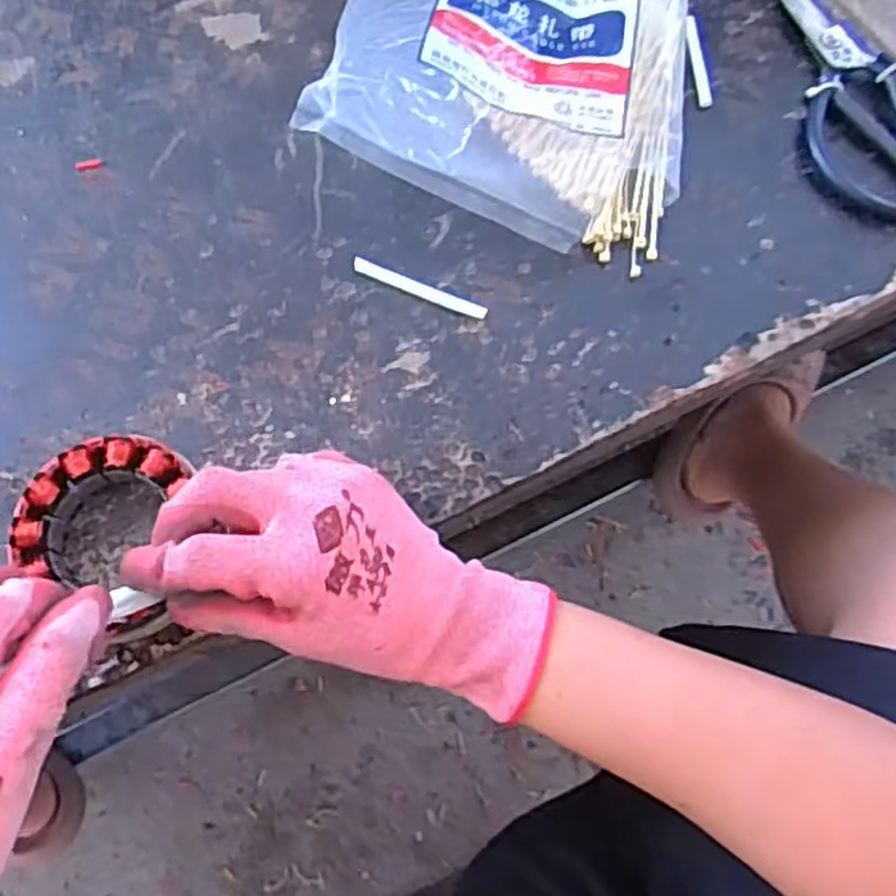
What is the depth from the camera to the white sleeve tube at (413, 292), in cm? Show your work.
Edge pixels: (352, 264), (486, 317)
Actual span across the line of sight ≈ 7.6 cm
Span in the image = √((486 − 352)² + (317 − 264)²) = 144 px
Focal length ≈ 800 px
Depth = focal length × actual span / span in the image = 800 × 7.6 / 144 = 42.2 cm
